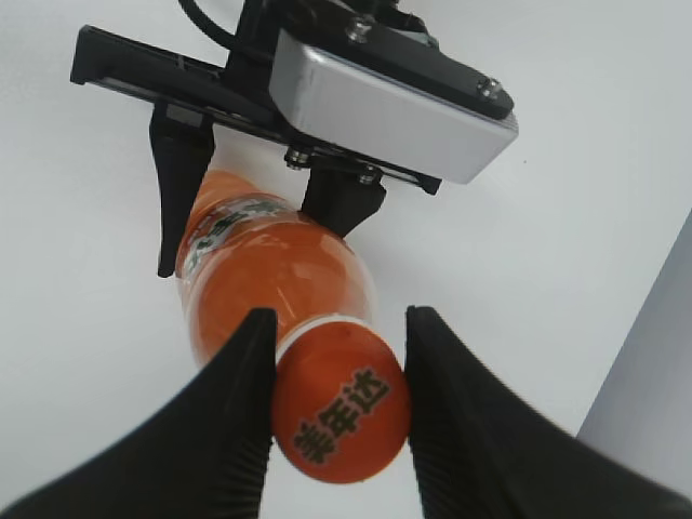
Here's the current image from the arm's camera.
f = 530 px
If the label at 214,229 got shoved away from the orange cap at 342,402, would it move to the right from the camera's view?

no

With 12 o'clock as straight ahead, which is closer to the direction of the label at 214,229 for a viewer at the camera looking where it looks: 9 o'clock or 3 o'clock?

9 o'clock

